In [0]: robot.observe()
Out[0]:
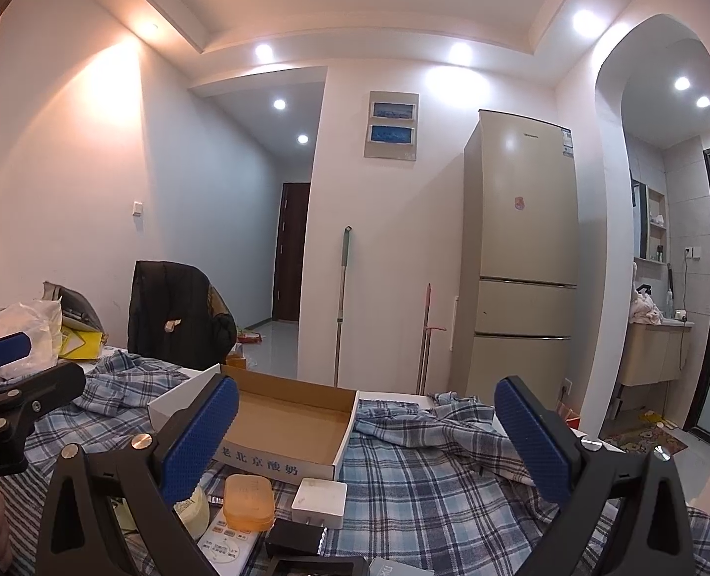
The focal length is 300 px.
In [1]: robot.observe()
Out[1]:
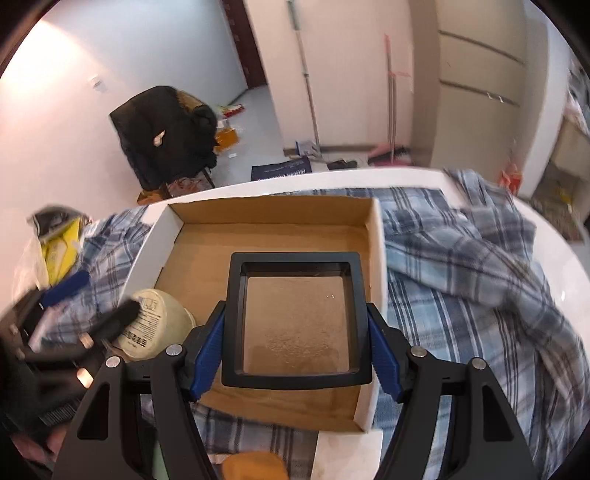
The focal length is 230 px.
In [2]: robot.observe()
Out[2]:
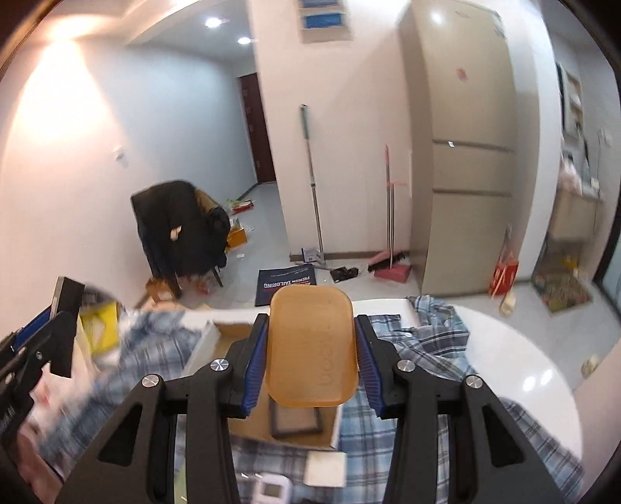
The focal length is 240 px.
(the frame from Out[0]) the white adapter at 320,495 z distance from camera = 0.2m
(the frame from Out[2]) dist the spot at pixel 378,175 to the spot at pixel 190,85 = 2.6m
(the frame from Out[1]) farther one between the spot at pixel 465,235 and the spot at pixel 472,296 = The spot at pixel 465,235
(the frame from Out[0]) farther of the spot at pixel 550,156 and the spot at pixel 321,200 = The spot at pixel 321,200
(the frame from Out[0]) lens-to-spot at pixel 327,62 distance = 1.8m
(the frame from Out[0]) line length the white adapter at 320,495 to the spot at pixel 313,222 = 1.7m
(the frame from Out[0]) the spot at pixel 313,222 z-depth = 1.8m
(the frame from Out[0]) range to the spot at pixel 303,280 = 1.8m
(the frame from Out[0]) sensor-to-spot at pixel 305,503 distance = 0.2m
